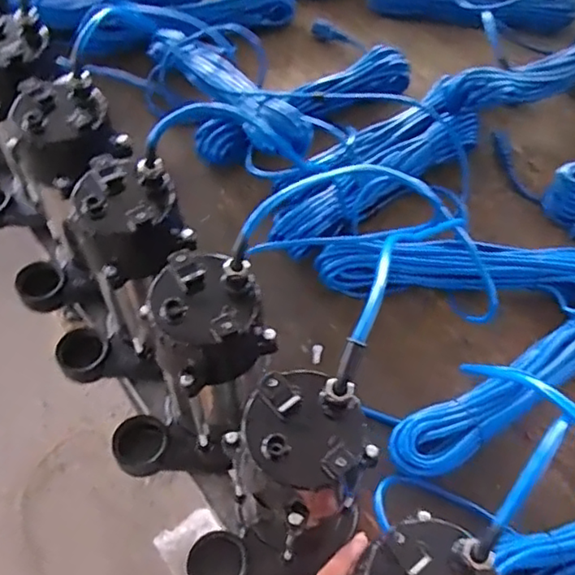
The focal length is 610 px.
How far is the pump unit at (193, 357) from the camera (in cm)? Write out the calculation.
Edge pixels: (223, 254), (173, 470)
Real span ~ 19.4 cm
Apparent span = sqrt((223 - 173)**2 + (470 - 254)**2) = 222 px
Depth = focal length * real span / apparent span = 610 * 19.4 / 222 = 53.3 cm
